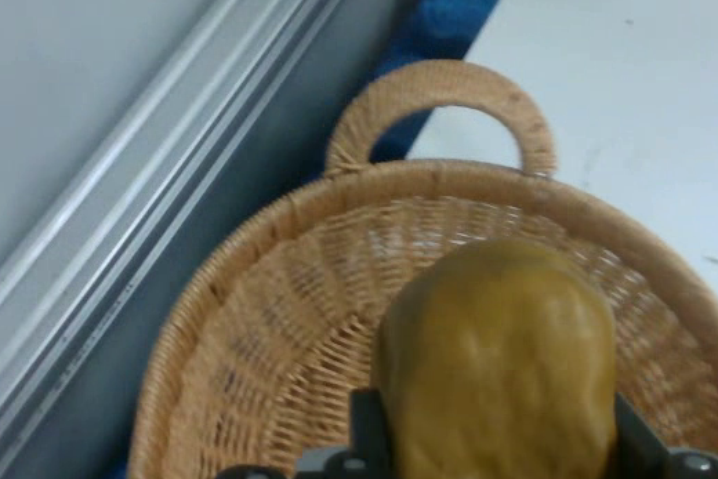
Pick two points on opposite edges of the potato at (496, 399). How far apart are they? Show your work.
True size ≈ 4.3 cm
Edges: (383, 399), (615, 399)
Apparent size = 615 - 383 = 232 px
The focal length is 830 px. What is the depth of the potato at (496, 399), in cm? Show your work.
Distance = focal length · true size / apparent size = 830 · 4.3 / 232 = 15.4 cm
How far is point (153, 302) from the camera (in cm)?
61.8
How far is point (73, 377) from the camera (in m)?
0.56
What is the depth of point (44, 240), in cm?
52.7
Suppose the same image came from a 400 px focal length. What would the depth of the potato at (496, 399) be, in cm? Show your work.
Distance = focal length · true size / apparent size = 400 · 4.3 / 232 = 7.4 cm
